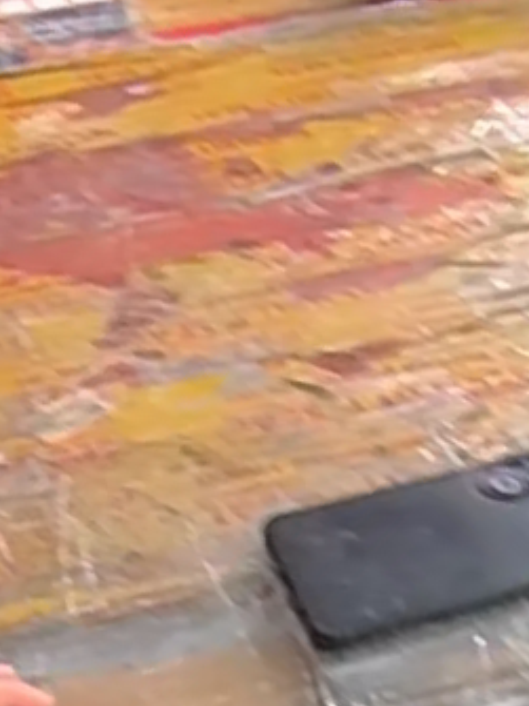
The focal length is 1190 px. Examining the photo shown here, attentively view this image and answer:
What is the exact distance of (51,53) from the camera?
1127 mm

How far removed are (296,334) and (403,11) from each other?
56.2cm

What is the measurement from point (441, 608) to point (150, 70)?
2.286 feet

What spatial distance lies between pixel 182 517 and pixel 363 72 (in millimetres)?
576

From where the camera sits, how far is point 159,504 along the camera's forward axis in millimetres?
586

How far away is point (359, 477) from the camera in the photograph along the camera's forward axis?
594mm

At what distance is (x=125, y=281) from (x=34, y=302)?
6.0cm

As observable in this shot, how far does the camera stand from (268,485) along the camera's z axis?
59.6 centimetres

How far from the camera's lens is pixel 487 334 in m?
0.701

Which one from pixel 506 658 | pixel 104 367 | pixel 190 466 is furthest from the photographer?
pixel 104 367

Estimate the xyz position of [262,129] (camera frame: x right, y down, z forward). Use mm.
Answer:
(-3, -176, 954)

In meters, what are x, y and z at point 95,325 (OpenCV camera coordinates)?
(-0.103, -0.017, 0.719)

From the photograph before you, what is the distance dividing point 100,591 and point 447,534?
15.9 cm

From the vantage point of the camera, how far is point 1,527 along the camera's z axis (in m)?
0.575

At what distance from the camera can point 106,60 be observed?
3.630 feet

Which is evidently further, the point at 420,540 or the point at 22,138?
the point at 22,138

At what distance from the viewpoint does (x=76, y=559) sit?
554 mm

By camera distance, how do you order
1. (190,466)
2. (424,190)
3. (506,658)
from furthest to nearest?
(424,190) → (190,466) → (506,658)

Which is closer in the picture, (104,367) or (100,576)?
(100,576)

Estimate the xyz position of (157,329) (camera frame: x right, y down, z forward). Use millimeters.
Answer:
(-65, -14, 711)

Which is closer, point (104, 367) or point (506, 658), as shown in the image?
point (506, 658)

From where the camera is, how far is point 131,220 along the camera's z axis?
32.59 inches

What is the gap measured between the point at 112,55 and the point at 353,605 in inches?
29.46
